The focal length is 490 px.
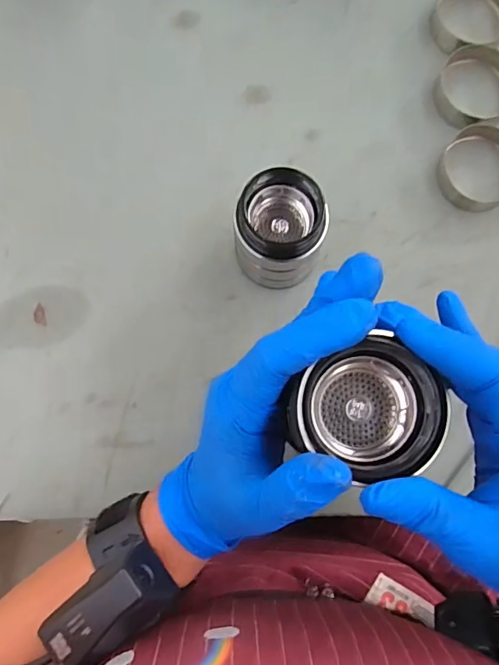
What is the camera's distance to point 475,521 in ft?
0.619

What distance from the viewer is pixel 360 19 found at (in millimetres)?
448

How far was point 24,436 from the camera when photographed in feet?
1.194

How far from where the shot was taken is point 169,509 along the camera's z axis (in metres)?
0.256

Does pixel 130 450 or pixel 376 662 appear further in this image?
pixel 130 450

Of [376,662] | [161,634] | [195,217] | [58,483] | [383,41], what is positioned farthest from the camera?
[383,41]

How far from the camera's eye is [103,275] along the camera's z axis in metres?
0.390

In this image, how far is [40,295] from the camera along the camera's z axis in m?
0.389

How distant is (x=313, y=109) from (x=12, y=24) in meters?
0.254

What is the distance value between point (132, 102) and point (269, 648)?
402 millimetres

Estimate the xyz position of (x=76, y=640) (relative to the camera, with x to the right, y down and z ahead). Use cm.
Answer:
(-8.3, 14.7, 22.3)

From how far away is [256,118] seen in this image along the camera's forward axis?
424mm

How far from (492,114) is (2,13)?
1.344ft

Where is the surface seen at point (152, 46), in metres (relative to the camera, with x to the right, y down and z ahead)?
(-0.079, -0.233, 0.433)

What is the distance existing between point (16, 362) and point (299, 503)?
276 mm

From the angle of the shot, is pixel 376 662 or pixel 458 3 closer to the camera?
pixel 376 662

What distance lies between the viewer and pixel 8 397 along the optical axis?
1.211 feet

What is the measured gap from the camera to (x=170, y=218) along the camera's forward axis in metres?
0.400

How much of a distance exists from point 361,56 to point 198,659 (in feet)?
1.509

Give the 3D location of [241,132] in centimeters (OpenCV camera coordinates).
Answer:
(-0.6, -16.1, 42.0)

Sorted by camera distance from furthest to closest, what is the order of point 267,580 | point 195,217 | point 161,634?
point 195,217 > point 267,580 > point 161,634

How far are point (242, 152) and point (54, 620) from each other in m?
0.352
